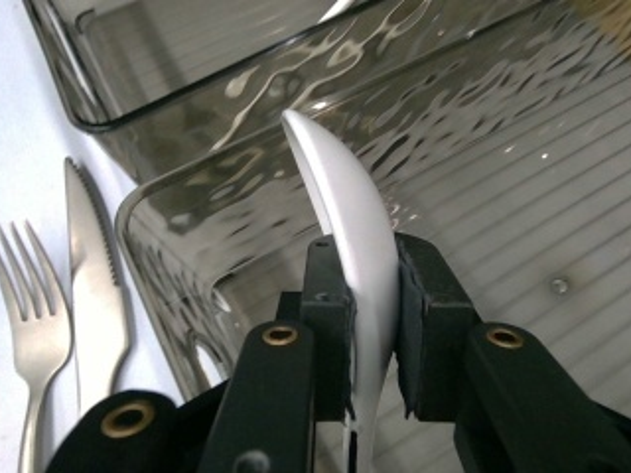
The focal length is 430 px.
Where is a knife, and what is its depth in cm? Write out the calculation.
Location: (99, 318)
Edge pixels: (73, 287), (120, 285)
Size in pixels = √((120 − 73)² + (287 − 285)²) = 47 px
Actual size ≈ 2.1 cm
Depth = focal length × actual size / size in pixels = 430 × 2.1 / 47 = 19.2 cm
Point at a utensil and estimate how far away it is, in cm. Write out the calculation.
Location: (36, 306)
Edge pixels: (15, 349), (69, 341)
Size in pixels = √((69 − 15)² + (349 − 341)²) = 55 px
Actual size ≈ 2.3 cm
Depth = focal length × actual size / size in pixels = 430 × 2.3 / 55 = 18.0 cm
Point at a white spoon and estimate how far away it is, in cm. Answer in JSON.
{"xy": [350, 209], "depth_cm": 9.0}
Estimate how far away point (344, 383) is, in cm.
7.4
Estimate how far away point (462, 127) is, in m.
0.183
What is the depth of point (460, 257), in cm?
18.1
